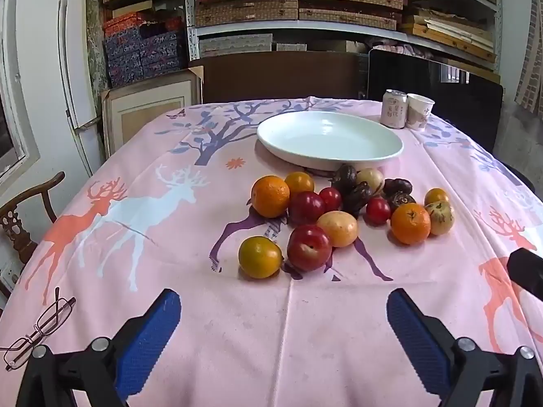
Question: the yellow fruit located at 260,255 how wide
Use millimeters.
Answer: ~37 mm

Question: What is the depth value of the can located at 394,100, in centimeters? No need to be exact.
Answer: ~51 cm

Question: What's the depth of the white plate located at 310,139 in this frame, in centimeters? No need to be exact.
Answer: ~45 cm

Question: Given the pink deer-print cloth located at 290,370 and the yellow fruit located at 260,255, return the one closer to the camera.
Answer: the pink deer-print cloth

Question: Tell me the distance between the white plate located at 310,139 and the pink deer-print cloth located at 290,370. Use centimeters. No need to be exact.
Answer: ~40 cm

